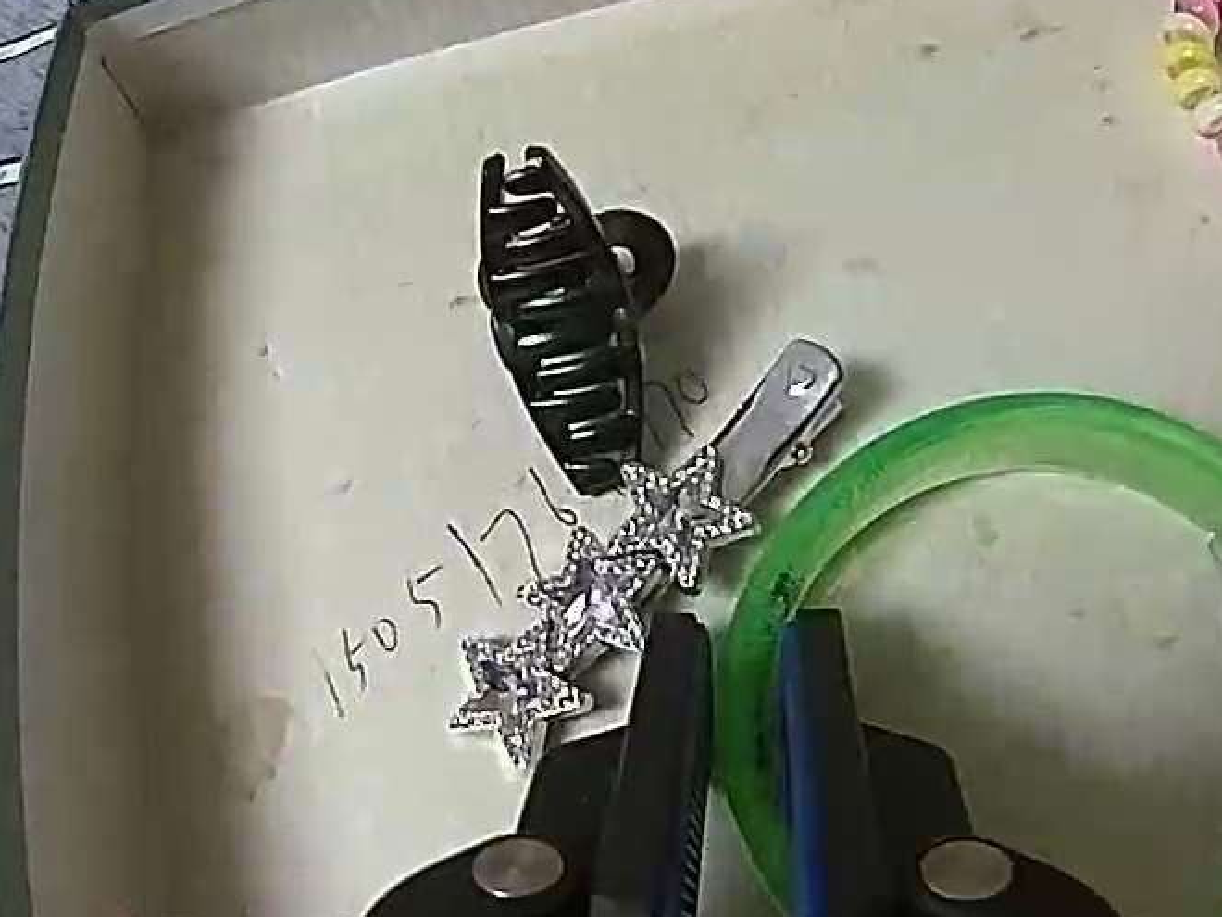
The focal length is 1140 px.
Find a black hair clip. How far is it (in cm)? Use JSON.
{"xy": [569, 278], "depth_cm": 13.4}
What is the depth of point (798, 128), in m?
0.18
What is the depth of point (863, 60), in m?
0.19
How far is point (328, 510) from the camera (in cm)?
14.7
